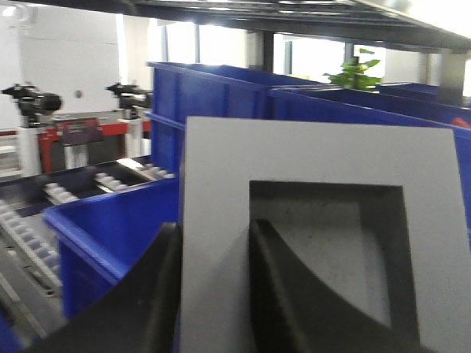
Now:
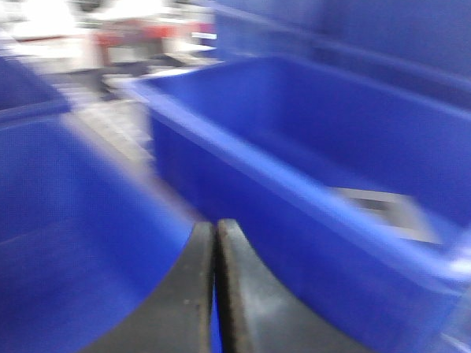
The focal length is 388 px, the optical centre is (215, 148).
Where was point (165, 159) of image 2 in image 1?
[78, 298]
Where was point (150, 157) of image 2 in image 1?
[64, 294]
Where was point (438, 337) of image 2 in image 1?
out of view
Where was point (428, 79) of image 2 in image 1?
hidden
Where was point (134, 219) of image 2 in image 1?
out of view
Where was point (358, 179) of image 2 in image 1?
hidden
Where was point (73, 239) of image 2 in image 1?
out of view
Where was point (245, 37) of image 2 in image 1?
[181, 148]
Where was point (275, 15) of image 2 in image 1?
hidden
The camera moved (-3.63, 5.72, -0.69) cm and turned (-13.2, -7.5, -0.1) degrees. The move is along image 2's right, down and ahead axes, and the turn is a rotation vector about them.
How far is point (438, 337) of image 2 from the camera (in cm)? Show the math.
In image 1: out of view, so can't triangulate
Depth: about 33.7 cm
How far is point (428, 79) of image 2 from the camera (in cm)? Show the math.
In image 1: hidden, so can't triangulate
Depth: about 71.2 cm
